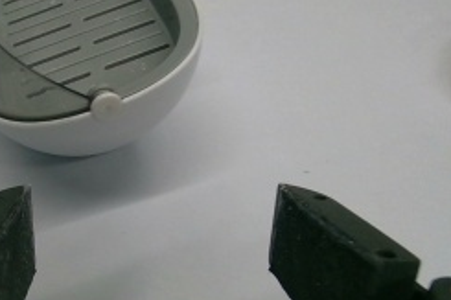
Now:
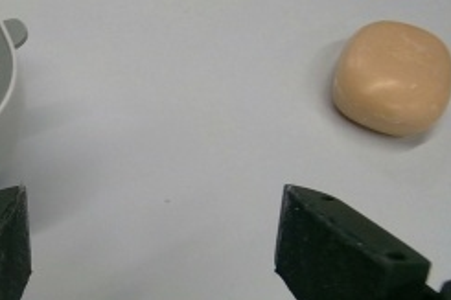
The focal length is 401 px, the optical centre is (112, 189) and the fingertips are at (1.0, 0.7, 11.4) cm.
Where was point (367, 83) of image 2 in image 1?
out of view
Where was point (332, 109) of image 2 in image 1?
out of view
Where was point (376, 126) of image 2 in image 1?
out of view
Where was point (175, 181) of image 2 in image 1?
[312, 153]
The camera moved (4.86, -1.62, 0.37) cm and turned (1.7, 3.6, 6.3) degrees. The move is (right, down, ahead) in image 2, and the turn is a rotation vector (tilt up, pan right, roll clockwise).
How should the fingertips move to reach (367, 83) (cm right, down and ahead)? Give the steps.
Same point in image 1: out of view, so can't triangulate
Depth ≈ 20.7 cm
Right of the camera ≈ 13.3 cm
Down from the camera ≈ -5.6 cm
Offset = (right, down, depth) - fingertips = (13.3, -5.6, 20.7) - (1.0, 0.7, 11.4) = (12.3, -6.3, 9.3) cm
Between the fingers? no
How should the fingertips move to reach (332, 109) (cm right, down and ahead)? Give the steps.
Same point in image 1: out of view, so can't triangulate
Depth ≈ 22.3 cm
Right of the camera = (x - centre x) · depth / focal length = (332 - 112) · 22.3 / 401 = 12.2 cm
Down from the camera = (y - centre y) · depth / focal length = (109 - 189) · 22.3 / 401 = -4.4 cm
Offset = (right, down, depth) - fingertips = (12.2, -4.4, 22.3) - (1.0, 0.7, 11.4) = (11.2, -5.1, 10.9) cm
Between the fingers? no
